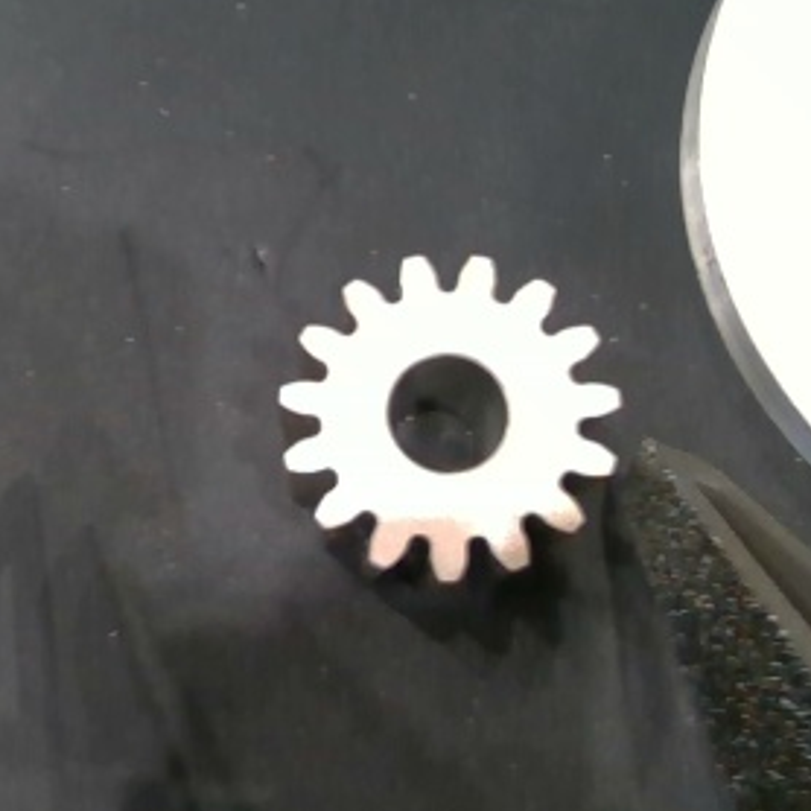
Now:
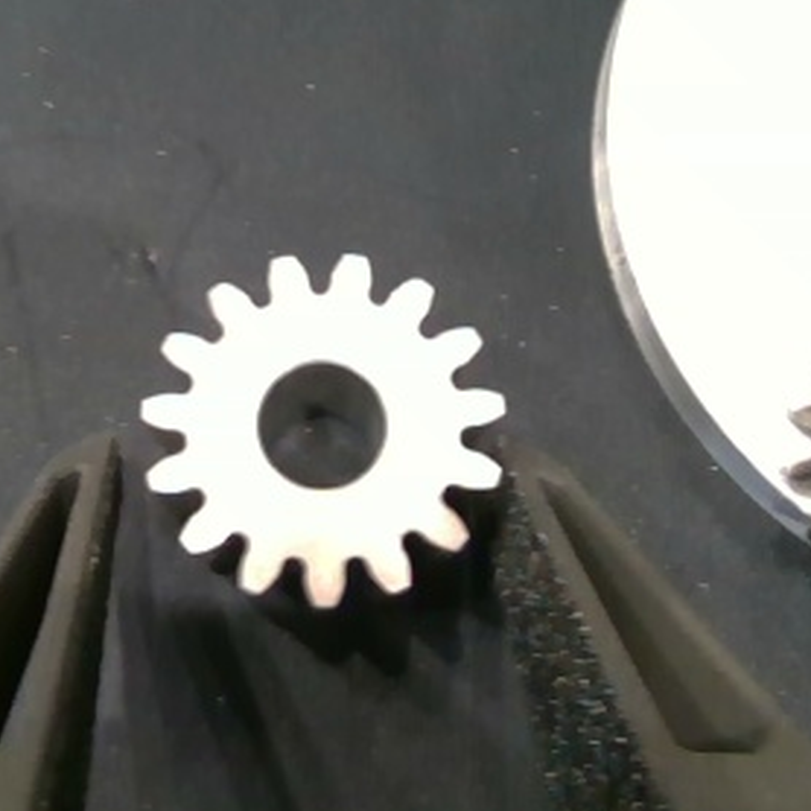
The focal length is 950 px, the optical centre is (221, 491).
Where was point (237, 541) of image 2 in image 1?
[367, 518]
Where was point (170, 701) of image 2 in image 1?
[276, 670]
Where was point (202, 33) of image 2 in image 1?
[309, 46]
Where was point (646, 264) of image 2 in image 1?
[734, 265]
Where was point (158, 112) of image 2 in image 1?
[267, 119]
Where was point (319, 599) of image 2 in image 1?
[443, 575]
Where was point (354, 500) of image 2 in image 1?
[477, 483]
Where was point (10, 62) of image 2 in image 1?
[127, 72]
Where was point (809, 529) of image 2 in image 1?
out of view
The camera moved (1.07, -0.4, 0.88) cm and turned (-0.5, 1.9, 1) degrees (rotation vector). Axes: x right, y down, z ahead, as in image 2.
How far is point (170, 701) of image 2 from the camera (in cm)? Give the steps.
Match in image 1: (276, 670)
Lens distortion: small
Corrected for the turn = (276, 670) rotated by (0.5, -1.9, -1) degrees = (247, 660)
Shift in x = 247 - 170 = 77 px
Pixels from centre = 247 - 221 = 26 px
Depth = (focal length * move right - pixels from centre * move ahead) / shift = (950 * 1.07 - 26 * 0.88) / 77 = (1016.5 - 22.88) / 77 = 993.62 / 77 = 12.9 cm
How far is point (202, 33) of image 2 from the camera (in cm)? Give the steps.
Match in image 1: (309, 46)
Lens distortion: small
Corrected for the turn = (309, 46) rotated by (0.5, -1.9, -1) degrees = (270, 36)
Shift in x = 270 - 202 = 68 px
Pixels from centre = 270 - 221 = 49 px
Depth = (focal length * move right - pixels from centre * move ahead) / shift = (950 * 1.07 - 49 * 0.88) / 68 = (1016.5 - 43.12) / 68 = 973.38 / 68 = 14.3 cm
